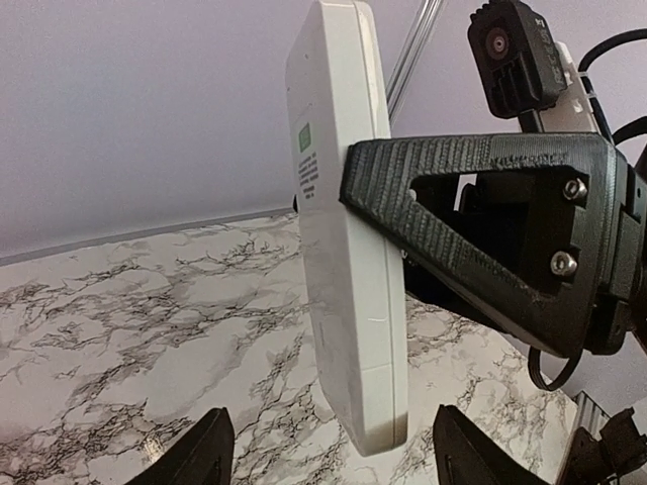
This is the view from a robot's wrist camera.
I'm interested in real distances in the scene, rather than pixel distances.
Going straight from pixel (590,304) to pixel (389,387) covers 60 millimeters.
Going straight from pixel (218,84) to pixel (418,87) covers 457 millimeters.
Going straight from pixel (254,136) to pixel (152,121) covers 197 millimeters.
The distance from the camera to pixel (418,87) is 709 millimeters.
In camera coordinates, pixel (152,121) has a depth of 443 millimeters.
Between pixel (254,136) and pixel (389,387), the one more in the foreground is pixel (389,387).
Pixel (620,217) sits 73 millimeters from the camera.
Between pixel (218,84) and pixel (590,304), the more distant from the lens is pixel (218,84).
